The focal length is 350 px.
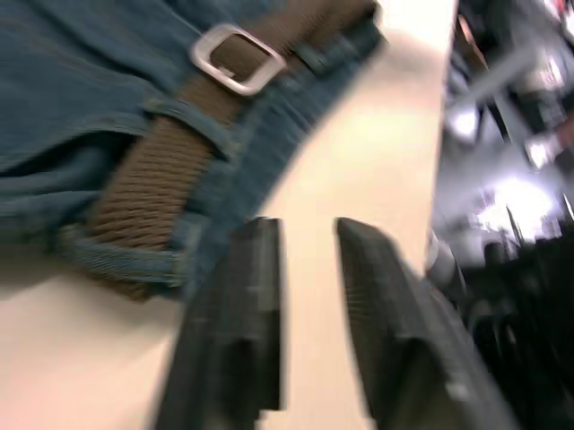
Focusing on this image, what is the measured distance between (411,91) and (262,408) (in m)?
0.361

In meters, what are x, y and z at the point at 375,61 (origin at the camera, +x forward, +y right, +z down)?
(0.347, 0.088, -0.151)

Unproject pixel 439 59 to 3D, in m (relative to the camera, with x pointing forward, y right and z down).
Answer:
(0.415, 0.180, -0.183)

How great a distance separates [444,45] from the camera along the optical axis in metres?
0.437

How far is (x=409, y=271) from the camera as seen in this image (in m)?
0.070

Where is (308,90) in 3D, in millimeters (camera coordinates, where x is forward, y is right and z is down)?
(260, 16, -91)

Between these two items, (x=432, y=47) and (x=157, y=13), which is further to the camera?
(x=432, y=47)

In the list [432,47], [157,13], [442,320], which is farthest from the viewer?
[432,47]

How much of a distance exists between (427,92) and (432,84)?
0.069ft

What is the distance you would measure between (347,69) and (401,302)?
0.278 metres

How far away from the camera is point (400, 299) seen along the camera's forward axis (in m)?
0.062

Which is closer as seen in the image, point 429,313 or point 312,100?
point 429,313

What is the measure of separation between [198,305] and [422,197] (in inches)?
10.54

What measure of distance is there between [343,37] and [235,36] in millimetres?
118

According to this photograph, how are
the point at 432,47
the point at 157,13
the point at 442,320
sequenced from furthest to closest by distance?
1. the point at 432,47
2. the point at 157,13
3. the point at 442,320

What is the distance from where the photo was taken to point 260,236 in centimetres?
7.6

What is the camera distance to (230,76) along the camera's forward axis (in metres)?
0.208

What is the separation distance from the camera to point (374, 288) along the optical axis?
0.067 meters

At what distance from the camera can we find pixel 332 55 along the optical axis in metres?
0.284

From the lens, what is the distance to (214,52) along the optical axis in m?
0.210

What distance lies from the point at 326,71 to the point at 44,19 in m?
0.187

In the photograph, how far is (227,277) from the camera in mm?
66
